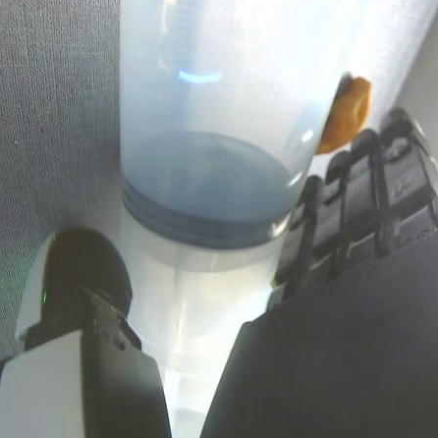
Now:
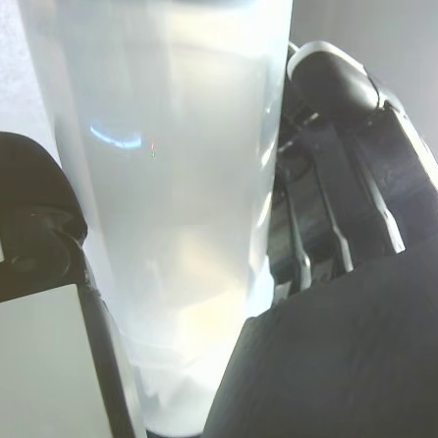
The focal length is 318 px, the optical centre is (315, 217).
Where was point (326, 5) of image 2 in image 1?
[436, 55]
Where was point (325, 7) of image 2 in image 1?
[434, 57]
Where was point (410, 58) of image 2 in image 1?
out of view
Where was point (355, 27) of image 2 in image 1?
out of view
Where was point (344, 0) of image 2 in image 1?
out of view
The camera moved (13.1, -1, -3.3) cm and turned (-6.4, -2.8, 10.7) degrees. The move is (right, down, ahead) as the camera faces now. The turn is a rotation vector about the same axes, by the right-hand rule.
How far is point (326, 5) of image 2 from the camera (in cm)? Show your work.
Same point in image 1: (436, 55)
Lens distortion: small
Corrected for the turn = (436, 55) rotated by (6.4, 2.8, -10.7) degrees = (425, -20)
Shift in x = 425 - 326 = 99 px
Pixels from centre = 425 - 315 = 110 px
Depth = (focal length * move right - pixels from centre * move ahead) / shift = (318 * 13.1 - 110 * (-3.3)) / 99 = (4165.8 - (-363)) / 99 = 4528.8 / 99 = 45.7 cm
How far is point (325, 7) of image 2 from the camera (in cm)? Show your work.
Same point in image 1: (434, 57)
Lens distortion: small
Corrected for the turn = (434, 57) rotated by (6.4, 2.8, -10.7) degrees = (423, -17)
Shift in x = 423 - 325 = 98 px
Pixels from centre = 423 - 315 = 108 px
Depth = (focal length * move right - pixels from centre * move ahead) / shift = (318 * 13.1 - 108 * (-3.3)) / 98 = (4165.8 - (-356.4)) / 98 = 4522.2 / 98 = 46.1 cm
